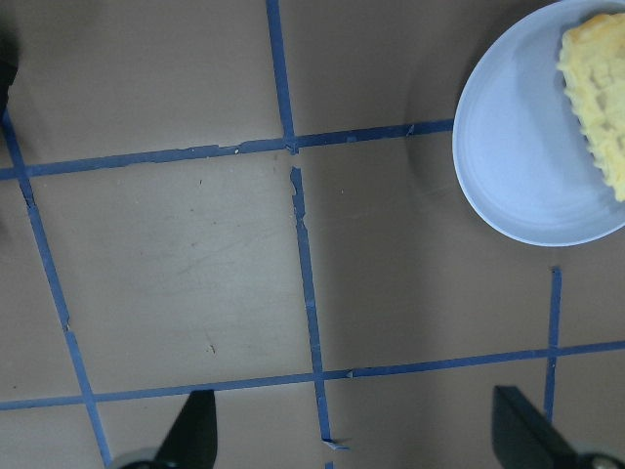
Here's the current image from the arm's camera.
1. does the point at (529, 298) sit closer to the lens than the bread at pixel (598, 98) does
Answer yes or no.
no
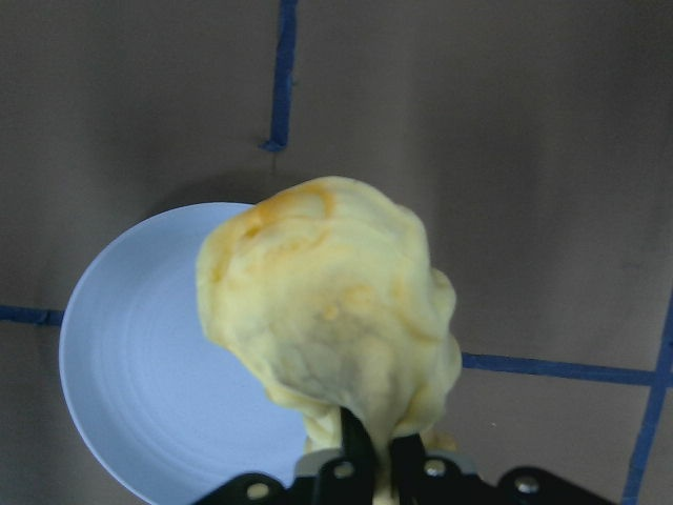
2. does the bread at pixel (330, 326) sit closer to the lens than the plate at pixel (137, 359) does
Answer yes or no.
yes
